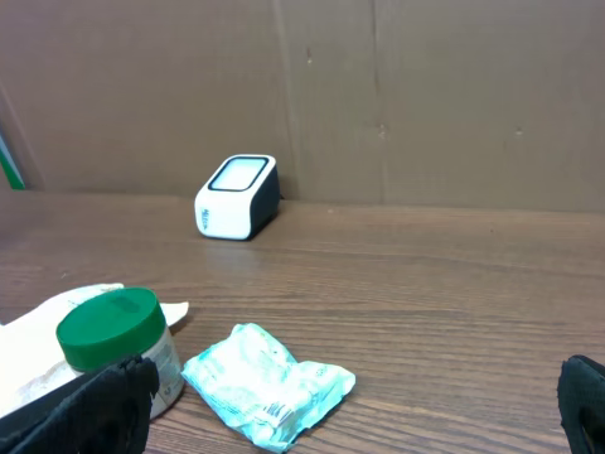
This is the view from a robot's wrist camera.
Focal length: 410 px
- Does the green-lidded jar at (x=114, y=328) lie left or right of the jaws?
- Left.
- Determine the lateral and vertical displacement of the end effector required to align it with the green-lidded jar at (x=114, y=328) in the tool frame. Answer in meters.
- Left by 0.172 m and down by 0.109 m.
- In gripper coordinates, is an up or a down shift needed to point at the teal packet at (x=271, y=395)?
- Down.
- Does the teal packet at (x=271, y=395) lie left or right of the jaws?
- Left.
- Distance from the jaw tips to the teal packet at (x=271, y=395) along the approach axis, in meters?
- 0.144 m.
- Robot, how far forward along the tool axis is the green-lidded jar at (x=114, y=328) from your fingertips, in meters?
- 0.150 m.
